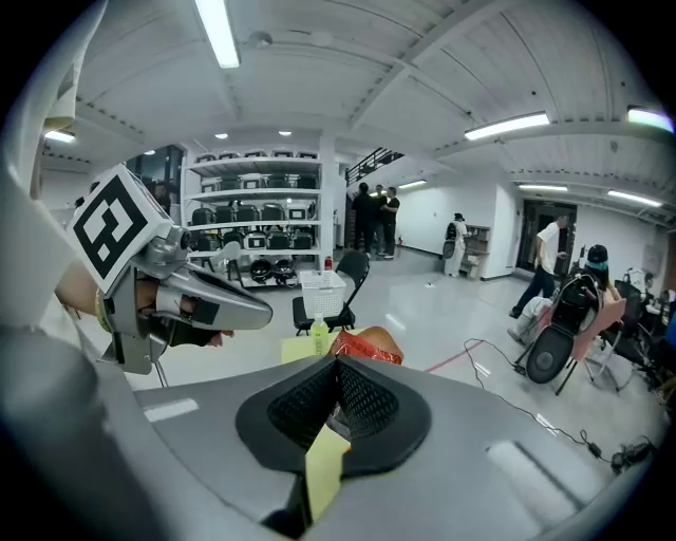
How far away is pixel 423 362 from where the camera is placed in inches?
42.64

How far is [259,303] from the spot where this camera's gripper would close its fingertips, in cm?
9.0

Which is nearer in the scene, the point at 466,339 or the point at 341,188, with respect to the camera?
the point at 466,339

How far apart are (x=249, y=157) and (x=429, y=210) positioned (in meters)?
5.07

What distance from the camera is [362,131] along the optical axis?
2.33m

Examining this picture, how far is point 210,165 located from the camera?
4.974 ft

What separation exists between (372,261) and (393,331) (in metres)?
1.92

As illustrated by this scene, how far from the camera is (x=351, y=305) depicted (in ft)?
6.60

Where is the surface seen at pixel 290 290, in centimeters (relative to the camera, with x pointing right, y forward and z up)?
(-71.3, 235.8, -22.1)

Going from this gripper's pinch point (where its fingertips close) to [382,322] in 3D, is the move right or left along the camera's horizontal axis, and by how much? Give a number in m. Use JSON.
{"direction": "right", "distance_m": 0.486}

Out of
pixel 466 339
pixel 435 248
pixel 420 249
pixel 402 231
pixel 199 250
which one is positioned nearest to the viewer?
pixel 466 339

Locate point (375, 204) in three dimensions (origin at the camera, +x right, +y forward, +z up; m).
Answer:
(0.815, 3.296, 1.556)

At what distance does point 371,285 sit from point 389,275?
0.82m

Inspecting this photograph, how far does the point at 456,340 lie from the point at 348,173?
8792 millimetres

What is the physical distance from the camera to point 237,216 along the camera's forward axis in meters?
1.93

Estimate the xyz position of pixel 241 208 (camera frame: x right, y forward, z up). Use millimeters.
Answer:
(-1338, 1924, 922)

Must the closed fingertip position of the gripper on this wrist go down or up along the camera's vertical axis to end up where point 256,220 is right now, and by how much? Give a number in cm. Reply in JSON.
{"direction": "up", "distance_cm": 81.9}

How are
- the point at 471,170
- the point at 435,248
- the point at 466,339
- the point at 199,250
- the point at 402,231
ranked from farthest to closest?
1. the point at 402,231
2. the point at 435,248
3. the point at 471,170
4. the point at 199,250
5. the point at 466,339

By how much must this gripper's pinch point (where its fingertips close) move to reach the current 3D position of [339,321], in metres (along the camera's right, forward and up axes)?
(0.015, 0.851, -0.230)

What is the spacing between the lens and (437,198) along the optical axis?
4188mm

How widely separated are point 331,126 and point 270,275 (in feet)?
8.79

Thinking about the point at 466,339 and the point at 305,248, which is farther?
the point at 305,248

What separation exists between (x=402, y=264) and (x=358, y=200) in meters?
1.73

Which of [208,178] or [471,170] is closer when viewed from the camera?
[208,178]

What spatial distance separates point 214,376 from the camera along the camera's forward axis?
35.55 inches

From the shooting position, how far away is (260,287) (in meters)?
2.36

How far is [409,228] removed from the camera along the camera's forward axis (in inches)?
219.16
